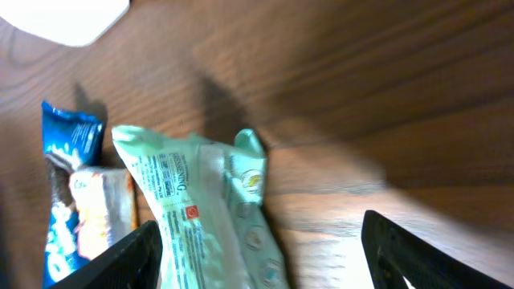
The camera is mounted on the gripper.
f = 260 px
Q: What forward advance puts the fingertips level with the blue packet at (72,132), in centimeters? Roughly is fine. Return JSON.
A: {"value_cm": 13}
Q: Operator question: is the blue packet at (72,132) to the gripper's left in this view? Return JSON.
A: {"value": true}
